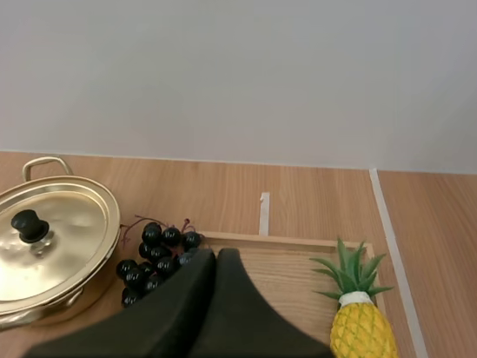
**Question:** Would the black knob go between two walls 1.7 inches apart? (Y/N)
**Answer:** Y

**Question:** Find the distance between the toy pineapple and the camera. I need it in inches. Round it.
**Answer:** Approximately 11 inches

**Question:** How far away does the black knob sit from the point where this was shot? I need it in inches. Round it.
**Answer:** Approximately 13 inches

